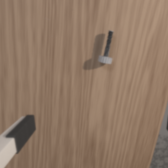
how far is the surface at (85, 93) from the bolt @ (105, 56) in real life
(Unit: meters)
Looks like 0.066m.
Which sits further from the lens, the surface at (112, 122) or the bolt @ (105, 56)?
The surface at (112, 122) is deeper.
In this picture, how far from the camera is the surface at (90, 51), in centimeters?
Maybe 22.1cm.
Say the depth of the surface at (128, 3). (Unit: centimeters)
About 19.8cm from the camera.
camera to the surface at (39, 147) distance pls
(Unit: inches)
Estimated at 10.8in.
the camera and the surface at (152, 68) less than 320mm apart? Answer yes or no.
yes
